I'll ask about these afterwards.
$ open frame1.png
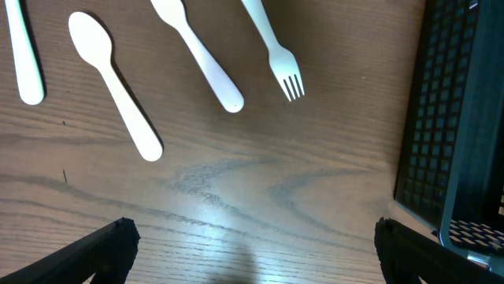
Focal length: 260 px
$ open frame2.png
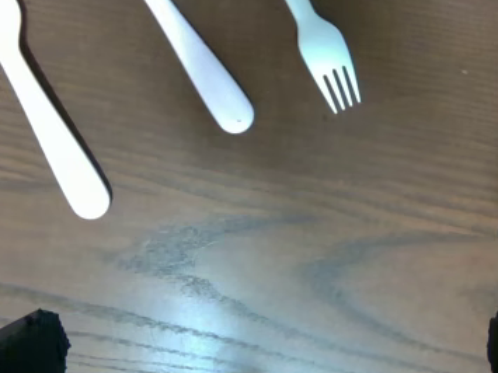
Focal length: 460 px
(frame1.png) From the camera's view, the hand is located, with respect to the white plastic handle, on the right.
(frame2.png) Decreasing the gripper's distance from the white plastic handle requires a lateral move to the left.
